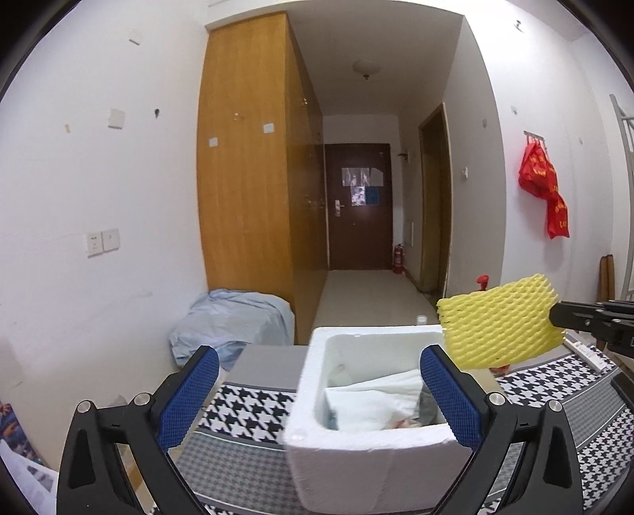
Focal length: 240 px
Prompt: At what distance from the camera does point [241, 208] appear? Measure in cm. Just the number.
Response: 133.8

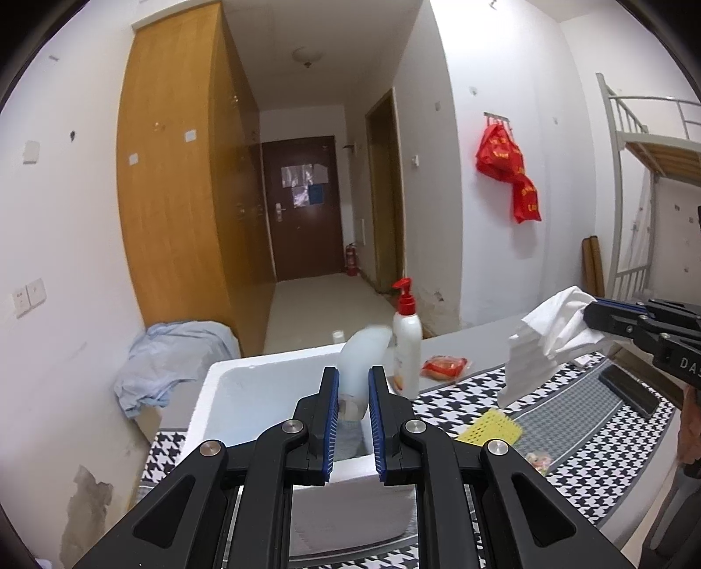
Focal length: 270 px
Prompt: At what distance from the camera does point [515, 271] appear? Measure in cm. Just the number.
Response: 150.6

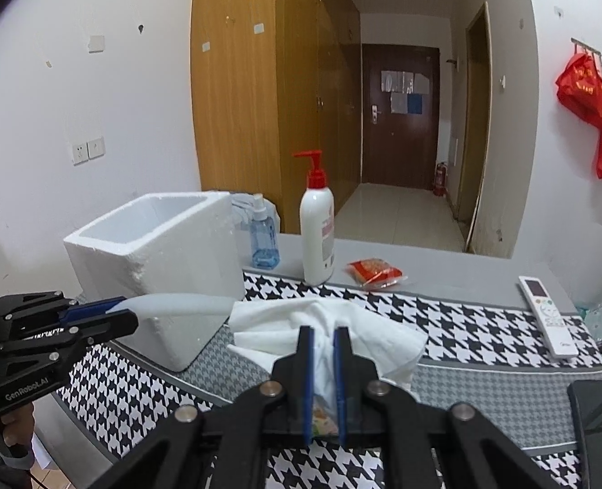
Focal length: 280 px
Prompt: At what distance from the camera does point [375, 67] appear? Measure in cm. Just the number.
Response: 305.3

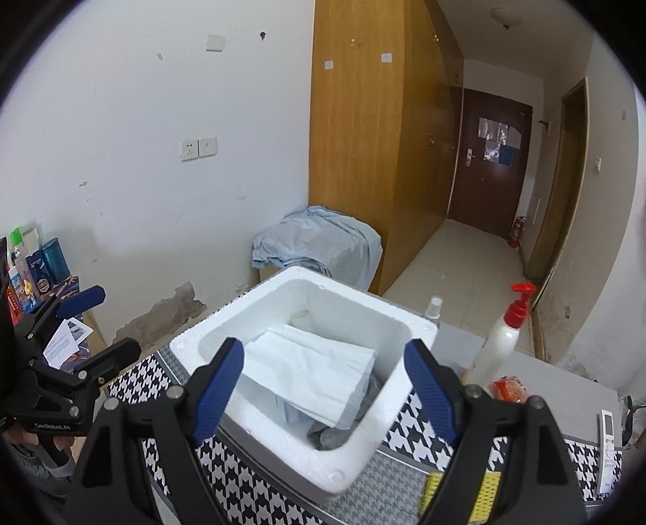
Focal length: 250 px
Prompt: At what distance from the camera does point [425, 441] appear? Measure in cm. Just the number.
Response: 25.0

